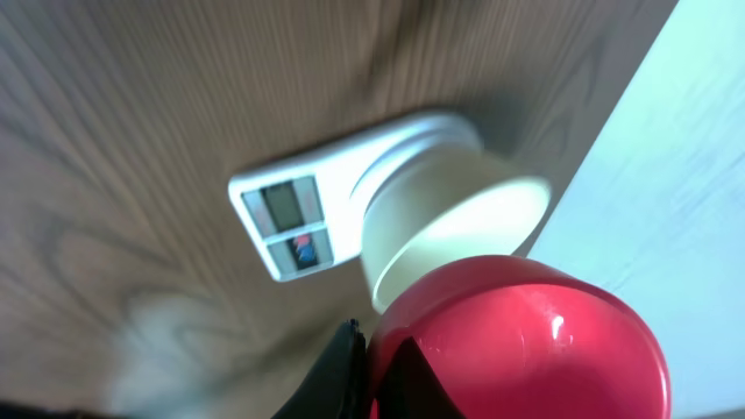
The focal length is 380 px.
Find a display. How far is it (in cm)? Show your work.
Location: (281, 198)
Opposite edges: (269, 211), (297, 202)
Apparent size = sqrt((297 - 269)^2 + (211 - 202)^2) = 29 px
Real size ≈ 2.4 cm
Depth = focal length * real size / apparent size = 380 * 2.4 / 29 = 31.4 cm
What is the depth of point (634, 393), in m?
0.10
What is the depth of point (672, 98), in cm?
41.1
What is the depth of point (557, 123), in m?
0.44
